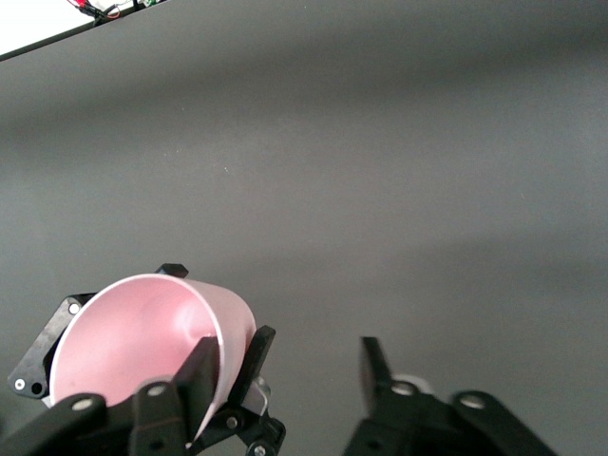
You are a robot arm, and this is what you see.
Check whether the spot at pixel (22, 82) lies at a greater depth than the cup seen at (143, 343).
yes
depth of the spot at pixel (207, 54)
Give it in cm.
The camera is 51.0cm from the spot at pixel (207, 54).
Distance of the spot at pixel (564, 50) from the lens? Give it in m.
I'd say 0.404m.
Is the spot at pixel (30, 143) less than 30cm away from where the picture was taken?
no
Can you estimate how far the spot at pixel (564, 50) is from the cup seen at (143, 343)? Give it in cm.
Roughly 50.0cm.
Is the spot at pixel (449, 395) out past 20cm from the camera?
yes
